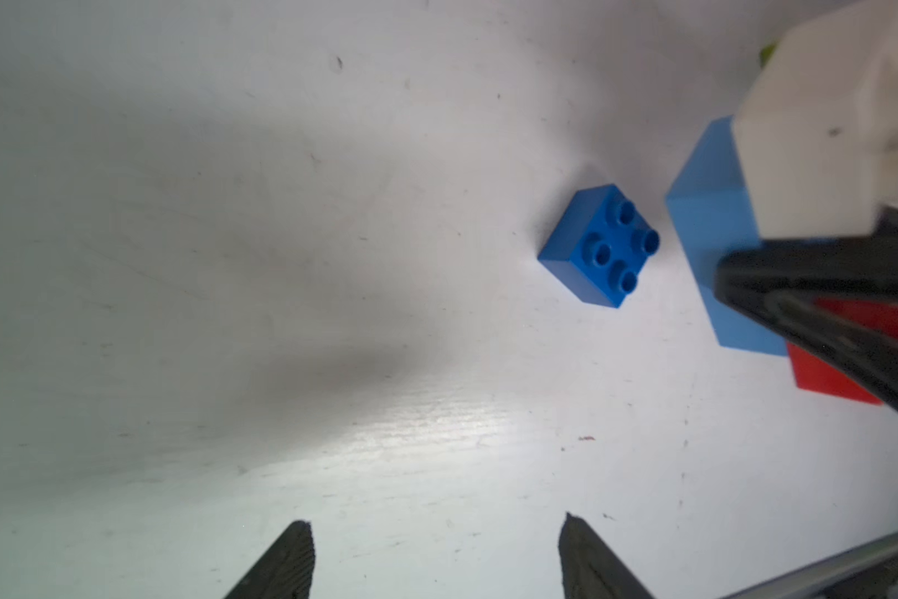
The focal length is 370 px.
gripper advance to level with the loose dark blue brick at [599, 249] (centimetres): 6.8
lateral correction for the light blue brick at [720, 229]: right
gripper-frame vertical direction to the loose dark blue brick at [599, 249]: up
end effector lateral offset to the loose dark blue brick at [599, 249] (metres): right 0.057
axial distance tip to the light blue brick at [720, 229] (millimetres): 40
